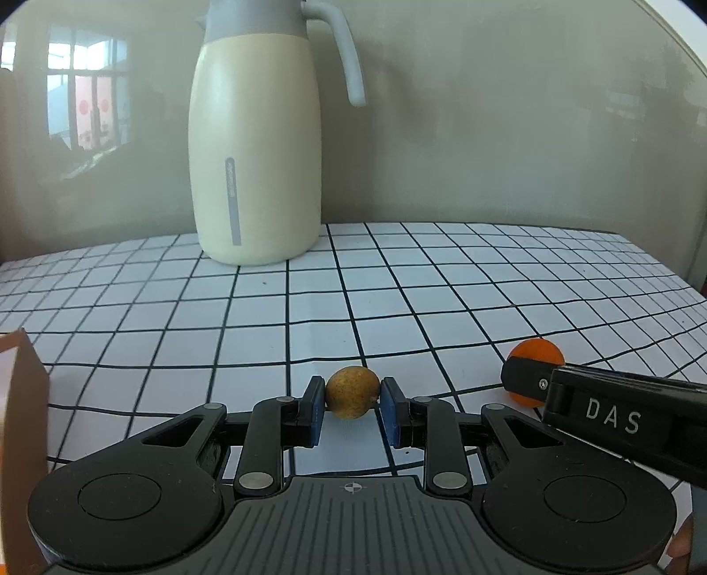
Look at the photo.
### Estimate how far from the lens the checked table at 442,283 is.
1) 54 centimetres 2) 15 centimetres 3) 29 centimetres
3) 29 centimetres

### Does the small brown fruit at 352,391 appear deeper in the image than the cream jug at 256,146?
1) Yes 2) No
2) No

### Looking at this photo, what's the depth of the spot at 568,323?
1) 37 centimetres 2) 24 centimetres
2) 24 centimetres

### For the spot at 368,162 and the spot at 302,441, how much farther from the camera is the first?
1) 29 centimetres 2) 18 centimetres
1) 29 centimetres

